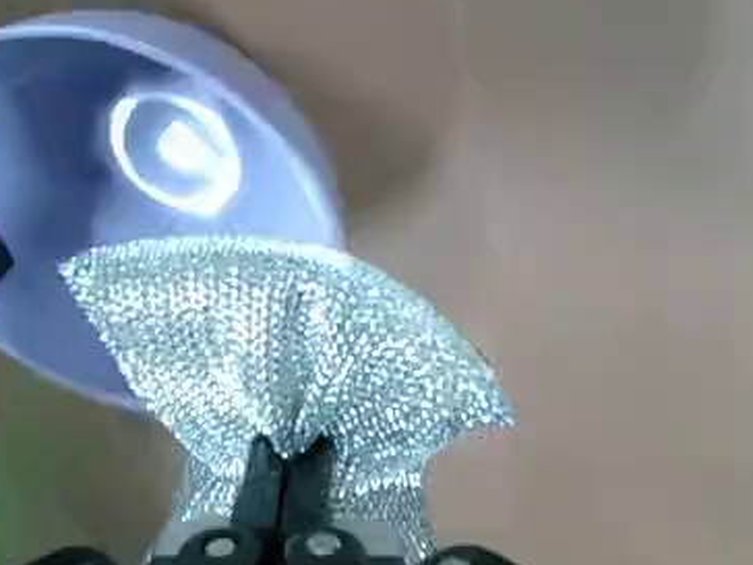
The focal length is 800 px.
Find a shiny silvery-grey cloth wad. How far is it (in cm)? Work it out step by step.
Location: (294, 348)
Edges: (112, 355), (498, 428)
Span in pixels = sqrt((498 - 112)^2 + (428 - 355)^2) = 393 px
Physical span ≈ 7.3 cm
Depth = focal length * physical span / span in pixels = 800 * 7.3 / 393 = 14.9 cm
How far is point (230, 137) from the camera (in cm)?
27.1
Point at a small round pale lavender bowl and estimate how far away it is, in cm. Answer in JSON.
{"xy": [69, 137], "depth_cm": 27.5}
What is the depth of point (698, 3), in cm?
22.1
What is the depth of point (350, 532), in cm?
11.0
